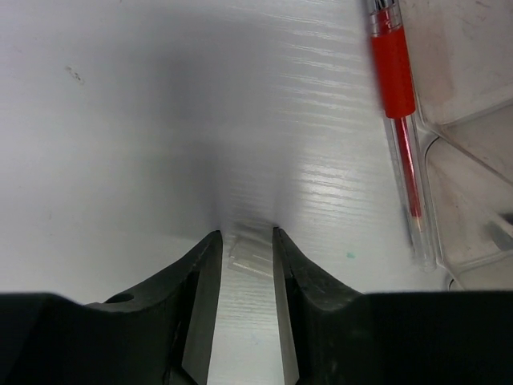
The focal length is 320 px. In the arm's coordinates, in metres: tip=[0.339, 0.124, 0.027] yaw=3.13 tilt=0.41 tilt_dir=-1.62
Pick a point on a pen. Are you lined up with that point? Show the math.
Pen: at (387, 30)
Spot straight below the gripper: (247, 232)
Gap right in the image ≈ 0.049 m
Gap up in the image ≈ 0.086 m
Image right, in the arm's axes = (cos(yaw), sin(yaw)) = (cos(3.13), sin(3.13)) = (-1.000, 0.012)
Image up, in the arm's axes = (-sin(yaw), cos(yaw)) = (-0.012, -1.000)
Move = gap right × image right + gap up × image up = 0.049 × (-1.000, 0.012) + 0.086 × (-0.012, -1.000) = (-0.050, -0.085) m
Goal = tip + move = (0.339, 0.124) + (-0.050, -0.085) = (0.289, 0.039) m
Distance to move = √((-0.050)² + (-0.085)²) = 0.099 m
Lined up (within 0.02 m)? 0.099 ≥ 0.02, so no
